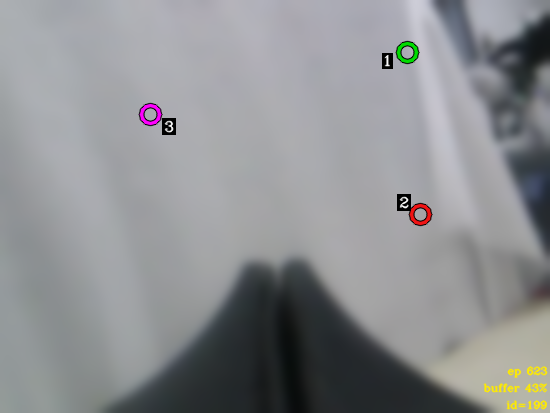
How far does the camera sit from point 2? about 115.8 cm
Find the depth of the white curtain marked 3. about 81.4 cm
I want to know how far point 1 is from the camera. about 120.3 cm
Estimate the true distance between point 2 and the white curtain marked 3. about 64.6 cm
